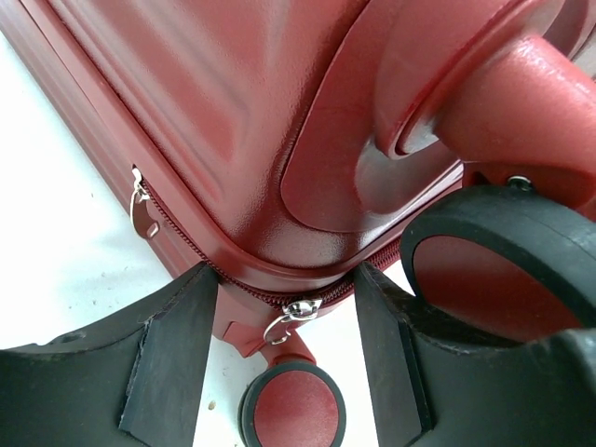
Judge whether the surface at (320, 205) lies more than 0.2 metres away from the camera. No
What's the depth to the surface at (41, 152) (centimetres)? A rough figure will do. 27 centimetres from the camera.
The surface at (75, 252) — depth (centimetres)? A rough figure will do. 24 centimetres.
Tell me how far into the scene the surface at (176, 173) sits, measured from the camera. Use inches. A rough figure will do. Roughly 5 inches.
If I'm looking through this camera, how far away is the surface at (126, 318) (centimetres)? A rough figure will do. It's 9 centimetres away.
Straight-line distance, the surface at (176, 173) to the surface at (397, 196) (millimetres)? ~70 millimetres
